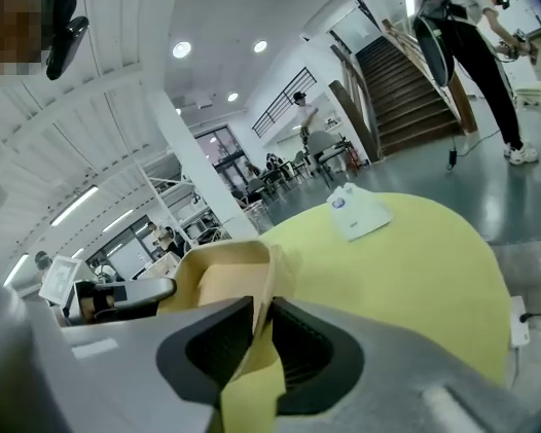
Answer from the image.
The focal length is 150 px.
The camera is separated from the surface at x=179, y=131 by 1.6 m.
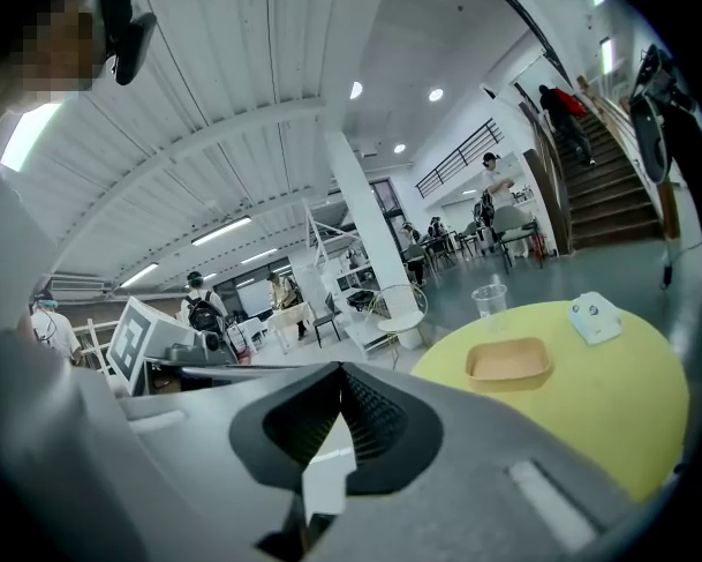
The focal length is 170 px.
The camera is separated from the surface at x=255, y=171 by 2.1 m.
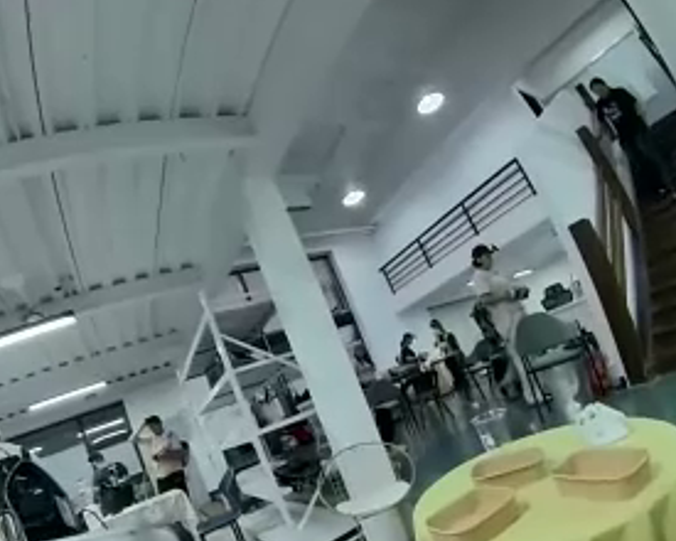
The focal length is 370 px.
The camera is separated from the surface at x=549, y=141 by 3.5 m.
